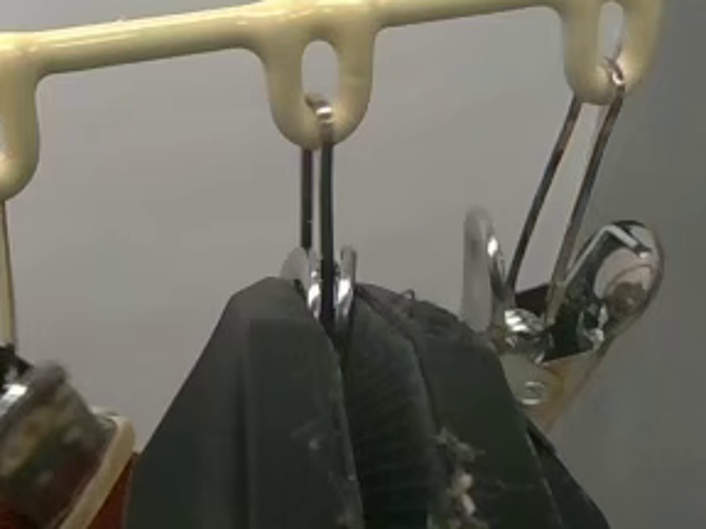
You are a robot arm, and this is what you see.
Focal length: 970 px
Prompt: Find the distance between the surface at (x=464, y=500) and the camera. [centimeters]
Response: around 6.8cm

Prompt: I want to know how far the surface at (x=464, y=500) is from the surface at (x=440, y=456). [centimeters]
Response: around 0.4cm

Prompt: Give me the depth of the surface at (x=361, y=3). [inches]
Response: around 4.5in

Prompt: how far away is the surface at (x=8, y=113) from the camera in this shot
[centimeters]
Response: around 10.8cm

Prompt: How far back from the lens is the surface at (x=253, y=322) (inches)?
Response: around 3.4in

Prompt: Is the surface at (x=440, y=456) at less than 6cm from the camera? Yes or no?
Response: no

